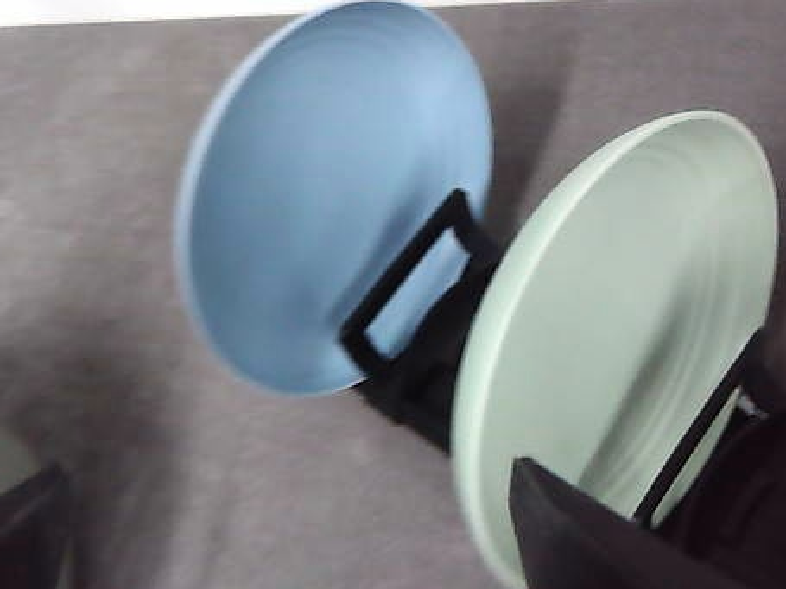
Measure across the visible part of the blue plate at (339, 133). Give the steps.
Physical size ≈ 19.5 cm
Edge pixels: (211, 344), (443, 24)
Apparent size = sqrt((443 - 211)^2 + (344 - 24)^2) = 395 px
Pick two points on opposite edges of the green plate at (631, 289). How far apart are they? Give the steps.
Physical size ≈ 19.0 cm
Edge pixels: (469, 524), (745, 127)
Apparent size = sqrt((745 - 469)^2 + (524 - 127)^2) = 484 px
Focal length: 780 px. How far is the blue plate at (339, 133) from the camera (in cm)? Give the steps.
Distance from the camera = focal length * physical size / apparent size = 780 * 19.5 / 395 = 38.5 cm
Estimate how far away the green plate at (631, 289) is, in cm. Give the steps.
Distance from the camera = focal length * physical size / apparent size = 780 * 19.0 / 484 = 30.6 cm
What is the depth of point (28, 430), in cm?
52.6
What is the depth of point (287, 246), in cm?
40.8
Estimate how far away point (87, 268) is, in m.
0.582
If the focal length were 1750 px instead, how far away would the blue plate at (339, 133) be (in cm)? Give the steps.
Distance from the camera = focal length * physical size / apparent size = 1750 * 19.5 / 395 = 86.4 cm
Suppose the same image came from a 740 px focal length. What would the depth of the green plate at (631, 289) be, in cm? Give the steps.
Distance from the camera = focal length * physical size / apparent size = 740 * 19.0 / 484 = 29.0 cm
